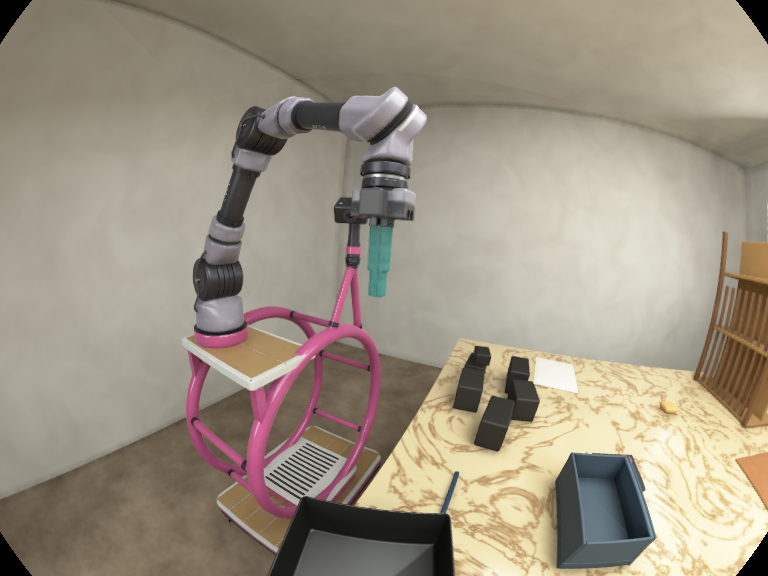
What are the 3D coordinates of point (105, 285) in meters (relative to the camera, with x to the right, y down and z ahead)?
(-1.554, -0.014, 0.963)

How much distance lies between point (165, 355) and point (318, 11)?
2436 millimetres

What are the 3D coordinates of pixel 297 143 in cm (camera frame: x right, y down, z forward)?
(-79.9, -133.6, 220.7)

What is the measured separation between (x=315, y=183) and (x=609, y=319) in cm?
321.2

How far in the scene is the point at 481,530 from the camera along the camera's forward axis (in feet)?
1.397

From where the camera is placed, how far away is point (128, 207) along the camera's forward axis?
102.9 cm

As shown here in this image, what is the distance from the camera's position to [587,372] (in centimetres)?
119.3

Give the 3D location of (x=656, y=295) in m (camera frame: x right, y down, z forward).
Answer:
(2.667, 0.073, 1.735)

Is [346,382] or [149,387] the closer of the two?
[149,387]

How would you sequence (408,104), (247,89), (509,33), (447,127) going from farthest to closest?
1. (447,127)
2. (247,89)
3. (509,33)
4. (408,104)

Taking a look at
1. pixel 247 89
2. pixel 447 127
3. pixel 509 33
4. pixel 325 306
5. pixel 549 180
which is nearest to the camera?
pixel 509 33

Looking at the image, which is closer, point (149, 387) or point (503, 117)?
point (149, 387)

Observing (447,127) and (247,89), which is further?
(447,127)

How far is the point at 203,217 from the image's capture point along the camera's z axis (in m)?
1.542

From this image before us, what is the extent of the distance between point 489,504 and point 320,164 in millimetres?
2897

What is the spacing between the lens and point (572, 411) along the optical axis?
34.15 inches

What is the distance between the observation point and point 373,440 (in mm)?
1659

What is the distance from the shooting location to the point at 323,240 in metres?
2.853

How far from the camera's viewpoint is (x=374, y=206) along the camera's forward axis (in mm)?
329

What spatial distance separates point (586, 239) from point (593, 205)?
335 millimetres

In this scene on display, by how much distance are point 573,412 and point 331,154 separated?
300.4cm

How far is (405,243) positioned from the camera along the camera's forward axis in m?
2.785

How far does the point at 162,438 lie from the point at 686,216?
15.852 feet
